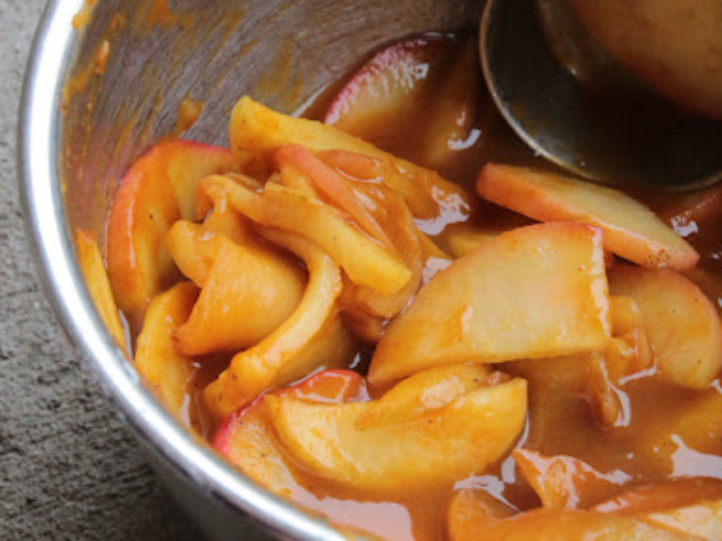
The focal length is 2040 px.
1. What is the depth value of the apple slice at pixel (x=401, y=440) (inches)? Number only.
17.7
2. I'm wondering how far the apple slice at pixel (x=401, y=440) is from the ladle bowl at pixel (x=619, y=109). (Unit: inches) Number only.
5.1
